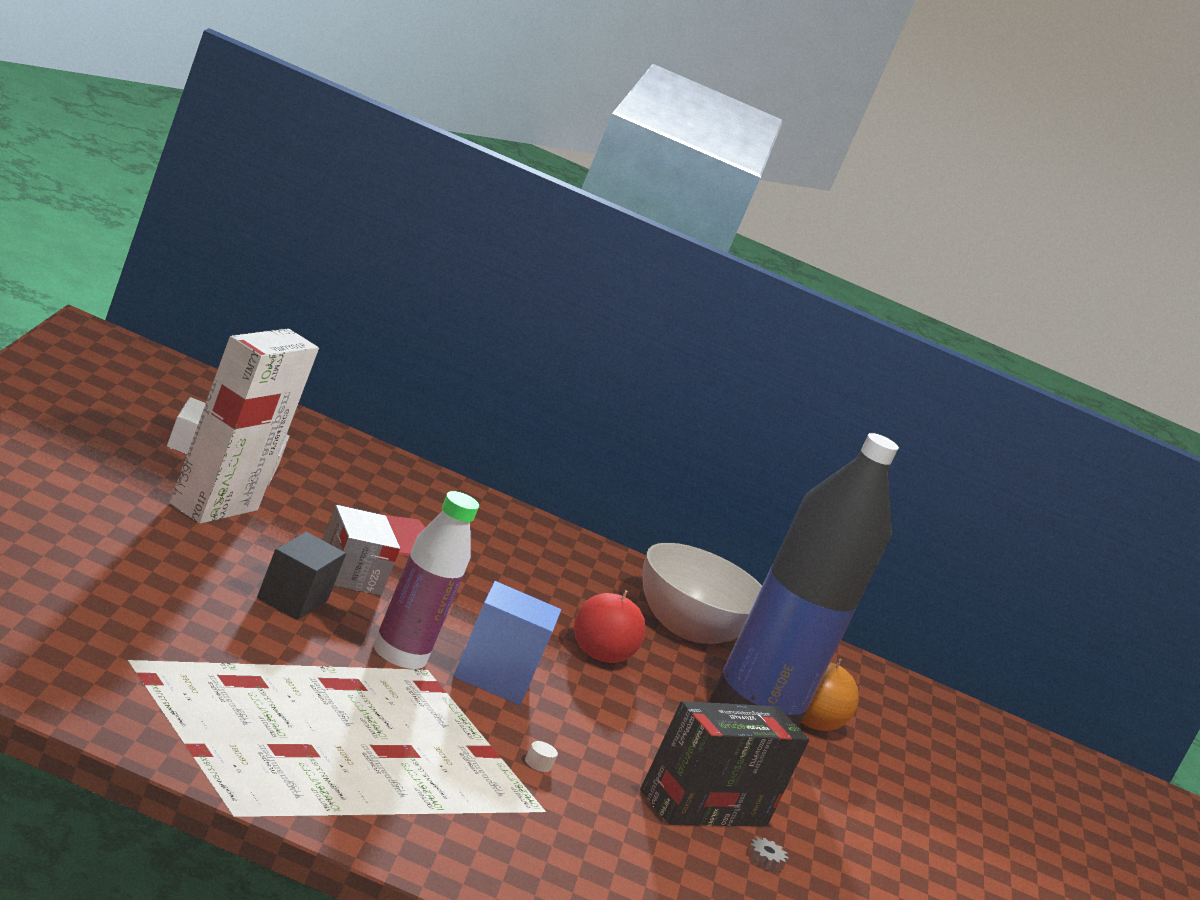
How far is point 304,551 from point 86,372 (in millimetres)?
432

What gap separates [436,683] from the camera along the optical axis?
81.27 inches

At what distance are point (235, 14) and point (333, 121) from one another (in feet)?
10.814

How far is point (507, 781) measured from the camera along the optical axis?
1955 mm

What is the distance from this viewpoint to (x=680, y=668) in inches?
90.23

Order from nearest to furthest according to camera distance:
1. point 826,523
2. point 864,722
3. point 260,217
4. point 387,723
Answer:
point 387,723 < point 826,523 < point 864,722 < point 260,217

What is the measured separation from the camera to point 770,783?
203.5 cm

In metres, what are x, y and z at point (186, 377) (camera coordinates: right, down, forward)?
(-0.436, -0.076, 2.470)

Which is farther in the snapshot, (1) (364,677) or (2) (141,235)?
(2) (141,235)

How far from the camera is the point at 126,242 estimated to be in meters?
4.685

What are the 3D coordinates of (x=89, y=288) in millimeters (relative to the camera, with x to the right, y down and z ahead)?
(-956, -303, 4385)

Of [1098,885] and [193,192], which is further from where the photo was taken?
[193,192]

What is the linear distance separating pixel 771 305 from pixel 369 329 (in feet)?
1.539

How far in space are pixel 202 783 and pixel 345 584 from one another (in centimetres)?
41.6

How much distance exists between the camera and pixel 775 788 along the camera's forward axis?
204.2cm

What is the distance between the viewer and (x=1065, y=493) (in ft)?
8.744

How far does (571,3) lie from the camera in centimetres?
652.6
